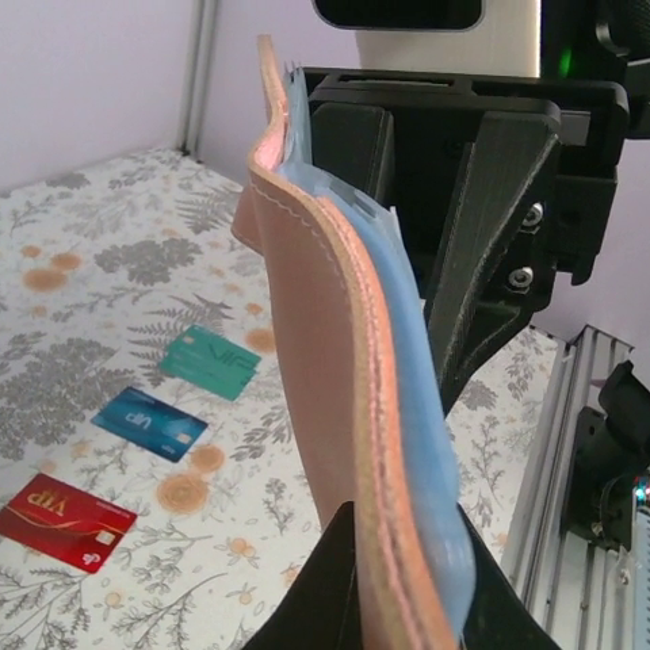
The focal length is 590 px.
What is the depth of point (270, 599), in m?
0.431
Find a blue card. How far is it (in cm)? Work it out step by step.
Pixel: (163, 429)
Edge pixels: (110, 403), (191, 443)
Span in the image = sqrt((191 - 110)**2 + (443 - 403)**2) = 90 px
Real span ~ 8.2 cm
Distance from the camera = focal length * real span / span in the image = 590 * 8.2 / 90 = 53.8 cm
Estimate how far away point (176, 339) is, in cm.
61.1
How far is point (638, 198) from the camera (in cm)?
79.4
